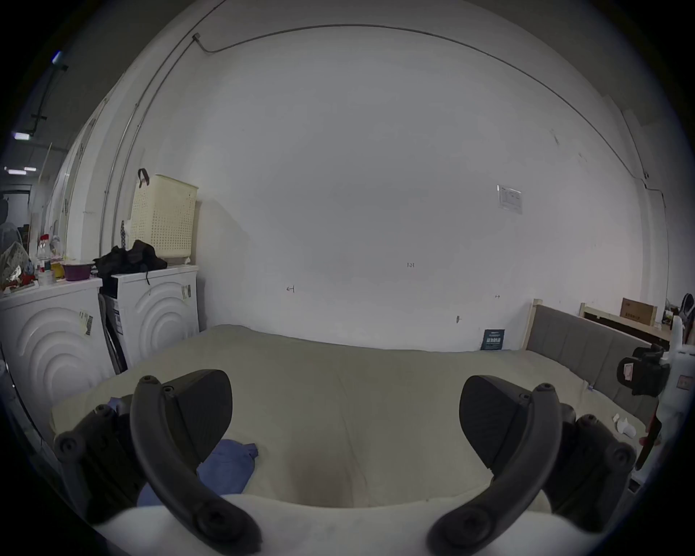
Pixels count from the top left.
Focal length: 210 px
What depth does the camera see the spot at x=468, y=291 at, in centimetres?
108.3 cm

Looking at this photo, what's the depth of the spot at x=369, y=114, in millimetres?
992 mm

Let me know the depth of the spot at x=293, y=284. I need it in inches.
44.5 in

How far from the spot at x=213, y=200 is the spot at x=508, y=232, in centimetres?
192.4 cm

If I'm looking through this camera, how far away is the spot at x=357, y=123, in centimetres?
100.4 cm

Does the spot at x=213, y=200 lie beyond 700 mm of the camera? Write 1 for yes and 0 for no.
1

